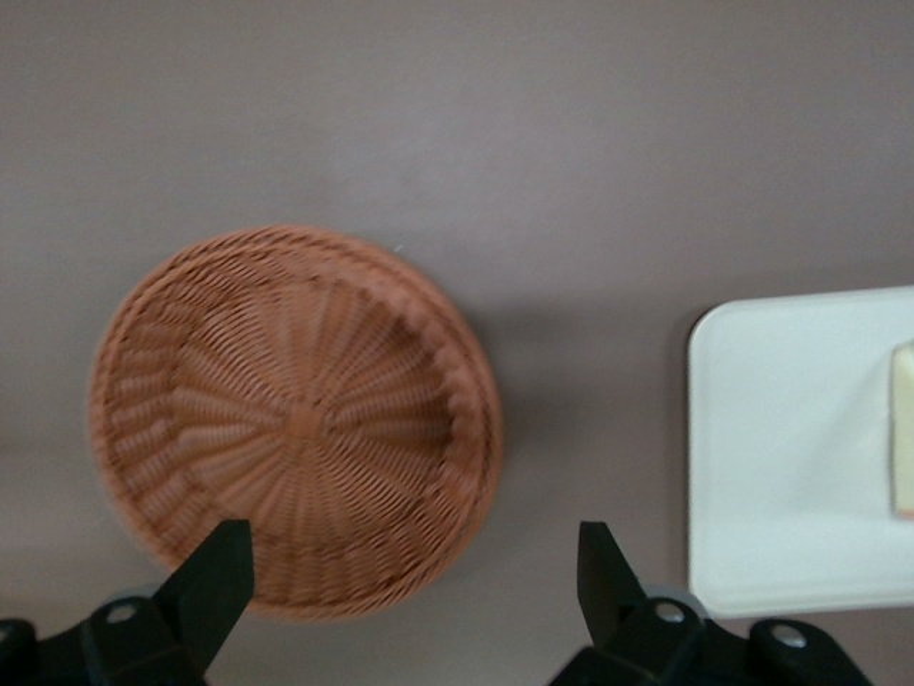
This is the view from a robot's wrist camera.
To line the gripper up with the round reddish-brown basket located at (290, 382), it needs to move 11.6 cm to the left.
